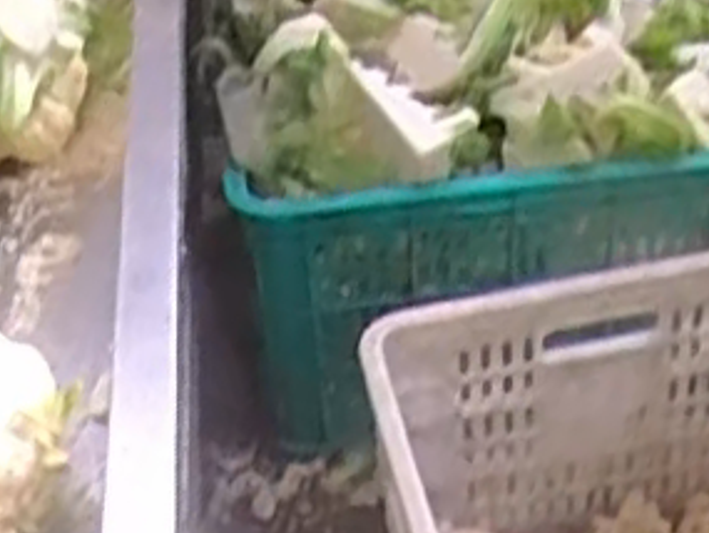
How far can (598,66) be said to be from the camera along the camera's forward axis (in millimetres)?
1145

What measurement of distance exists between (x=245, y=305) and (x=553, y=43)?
0.334 m

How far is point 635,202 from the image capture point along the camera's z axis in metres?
1.126

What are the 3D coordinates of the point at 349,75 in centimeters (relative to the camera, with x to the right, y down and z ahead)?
(-0.4, -14.9, 111.6)

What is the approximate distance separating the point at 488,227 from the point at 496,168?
48 mm

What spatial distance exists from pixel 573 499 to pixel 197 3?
56.2 centimetres

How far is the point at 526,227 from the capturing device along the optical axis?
113.0cm

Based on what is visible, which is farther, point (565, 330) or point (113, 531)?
point (565, 330)

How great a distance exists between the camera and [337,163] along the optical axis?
113.6 centimetres

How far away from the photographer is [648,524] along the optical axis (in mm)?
1088

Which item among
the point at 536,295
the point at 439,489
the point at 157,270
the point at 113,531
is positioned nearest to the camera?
the point at 113,531

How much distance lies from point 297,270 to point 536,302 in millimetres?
224

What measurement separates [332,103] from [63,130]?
0.261 metres

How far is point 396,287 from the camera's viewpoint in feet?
3.734

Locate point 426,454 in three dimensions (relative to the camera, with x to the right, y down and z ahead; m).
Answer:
(0.055, 0.142, 1.075)

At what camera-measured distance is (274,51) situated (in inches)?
45.05

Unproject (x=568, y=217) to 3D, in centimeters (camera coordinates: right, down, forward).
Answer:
(16.9, -3.8, 112.4)

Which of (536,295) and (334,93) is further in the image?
(334,93)

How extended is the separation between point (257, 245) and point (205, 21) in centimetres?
28.2

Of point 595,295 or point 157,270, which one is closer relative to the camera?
point 157,270

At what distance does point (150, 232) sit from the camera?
77.3 centimetres

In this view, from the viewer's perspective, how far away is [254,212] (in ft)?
3.586

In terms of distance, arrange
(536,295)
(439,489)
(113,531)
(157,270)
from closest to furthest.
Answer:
(113,531)
(157,270)
(536,295)
(439,489)
